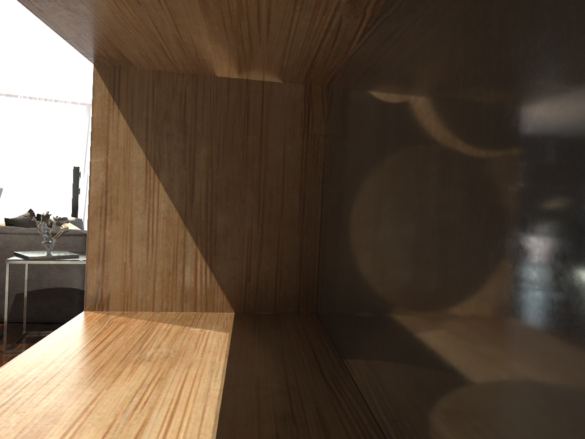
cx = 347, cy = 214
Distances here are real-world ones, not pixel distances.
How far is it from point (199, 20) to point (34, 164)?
31.6 ft

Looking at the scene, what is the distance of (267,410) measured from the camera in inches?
13.2

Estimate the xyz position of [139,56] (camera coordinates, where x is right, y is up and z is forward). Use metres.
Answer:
(-0.22, 0.17, 0.53)

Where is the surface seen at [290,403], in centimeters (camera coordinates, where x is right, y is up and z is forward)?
(-4, -13, 35)

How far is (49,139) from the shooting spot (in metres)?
8.52

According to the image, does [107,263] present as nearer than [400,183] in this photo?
No

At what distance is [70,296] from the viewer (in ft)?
12.0

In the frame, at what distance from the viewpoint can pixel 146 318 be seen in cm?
56

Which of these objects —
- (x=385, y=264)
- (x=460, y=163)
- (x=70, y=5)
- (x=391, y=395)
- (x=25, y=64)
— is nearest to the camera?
(x=460, y=163)

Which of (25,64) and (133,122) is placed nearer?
(133,122)

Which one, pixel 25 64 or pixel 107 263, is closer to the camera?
pixel 107 263

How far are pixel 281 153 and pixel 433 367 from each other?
16.9 inches

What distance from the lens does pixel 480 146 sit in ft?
0.64

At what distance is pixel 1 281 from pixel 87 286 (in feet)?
12.0

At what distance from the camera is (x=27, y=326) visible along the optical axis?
141 inches

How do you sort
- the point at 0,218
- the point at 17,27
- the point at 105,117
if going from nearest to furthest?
1. the point at 105,117
2. the point at 17,27
3. the point at 0,218

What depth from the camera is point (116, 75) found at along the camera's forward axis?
0.58m

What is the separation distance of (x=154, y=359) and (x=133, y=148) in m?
0.27

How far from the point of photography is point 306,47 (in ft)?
1.53

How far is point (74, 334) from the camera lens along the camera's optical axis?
1.60ft

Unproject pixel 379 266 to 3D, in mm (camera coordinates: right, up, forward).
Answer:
(21, -35, 339)

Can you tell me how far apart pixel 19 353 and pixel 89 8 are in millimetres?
3301

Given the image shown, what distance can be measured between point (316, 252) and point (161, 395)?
12.0 inches
